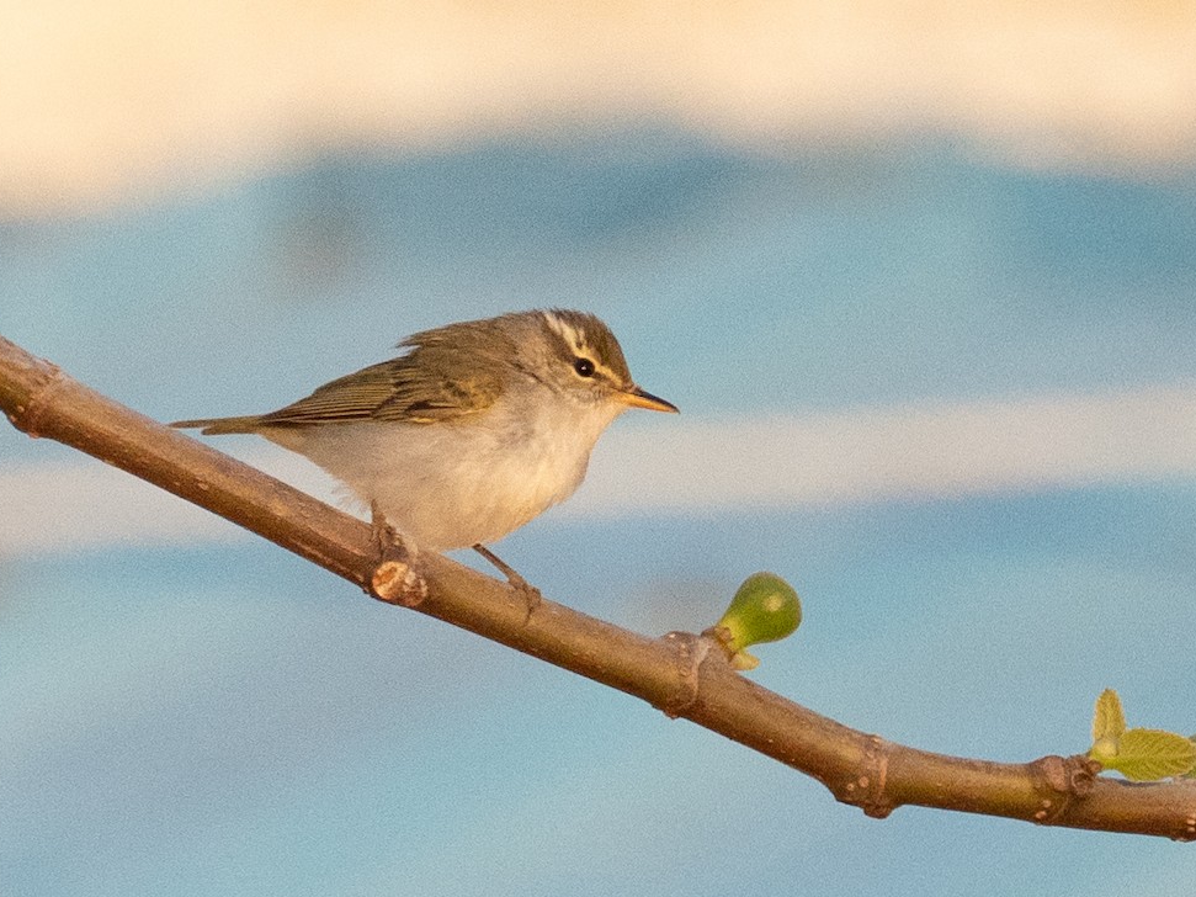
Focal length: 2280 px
- How big is the small warbler bird at pixel (x=464, y=424) along its longest side, in cm? Digits only.
= 10.8
- Find the depth of the small warbler bird at pixel (x=464, y=424). I need it in cm. Digits only.
= 49.4
